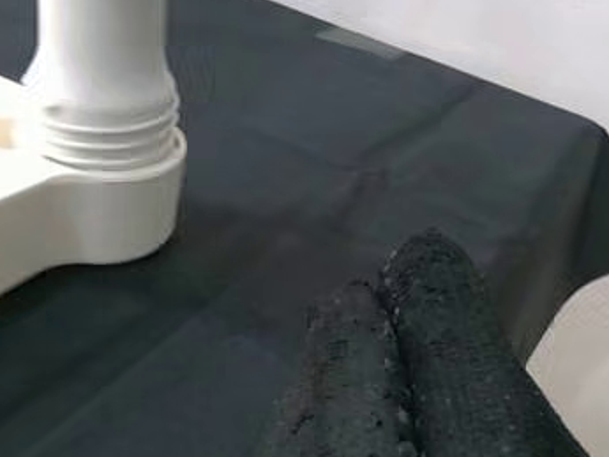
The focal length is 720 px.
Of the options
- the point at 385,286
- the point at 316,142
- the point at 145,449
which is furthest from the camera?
the point at 316,142

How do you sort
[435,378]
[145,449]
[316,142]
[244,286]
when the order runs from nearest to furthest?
[435,378] → [145,449] → [244,286] → [316,142]

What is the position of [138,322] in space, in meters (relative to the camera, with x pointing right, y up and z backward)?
(-0.058, -0.033, -0.254)

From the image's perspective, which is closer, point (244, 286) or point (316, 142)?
point (244, 286)

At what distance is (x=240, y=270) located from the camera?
0.286m

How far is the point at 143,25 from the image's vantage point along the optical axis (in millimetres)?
231

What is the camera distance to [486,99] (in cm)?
49.8

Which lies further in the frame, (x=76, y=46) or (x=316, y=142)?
(x=316, y=142)

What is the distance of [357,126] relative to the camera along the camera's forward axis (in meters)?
0.427

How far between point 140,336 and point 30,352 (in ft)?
0.115

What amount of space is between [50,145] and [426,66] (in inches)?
14.00

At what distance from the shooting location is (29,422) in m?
0.213

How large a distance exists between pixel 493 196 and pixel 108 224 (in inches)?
8.39

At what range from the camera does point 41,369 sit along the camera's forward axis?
230mm

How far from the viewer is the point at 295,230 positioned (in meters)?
0.319

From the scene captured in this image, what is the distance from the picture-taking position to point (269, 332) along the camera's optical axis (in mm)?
259

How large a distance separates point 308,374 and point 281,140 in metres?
0.327

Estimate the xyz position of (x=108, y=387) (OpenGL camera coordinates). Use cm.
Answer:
(-6.1, -5.0, -22.8)

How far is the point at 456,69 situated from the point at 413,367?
19.75 inches

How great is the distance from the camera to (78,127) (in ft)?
0.775

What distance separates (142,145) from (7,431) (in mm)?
99

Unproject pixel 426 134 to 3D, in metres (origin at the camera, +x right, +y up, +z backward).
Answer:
(0.074, 0.057, -0.434)
